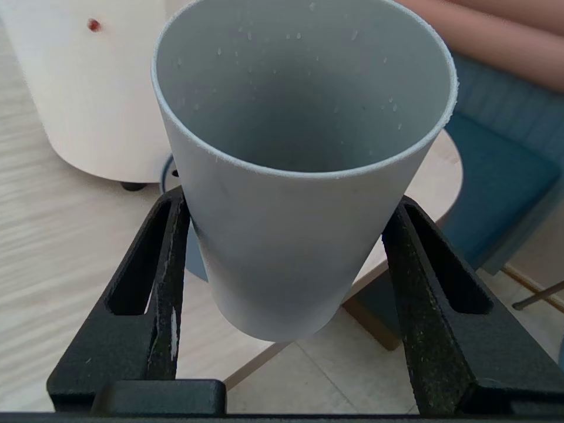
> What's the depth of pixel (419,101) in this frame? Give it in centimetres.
10.6 centimetres
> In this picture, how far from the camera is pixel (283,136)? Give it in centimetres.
14.9 centimetres
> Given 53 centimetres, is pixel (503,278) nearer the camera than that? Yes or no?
no
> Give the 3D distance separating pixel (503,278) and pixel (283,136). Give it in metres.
1.355 metres
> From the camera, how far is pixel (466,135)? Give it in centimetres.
108.3 centimetres
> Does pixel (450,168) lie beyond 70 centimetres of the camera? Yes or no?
no
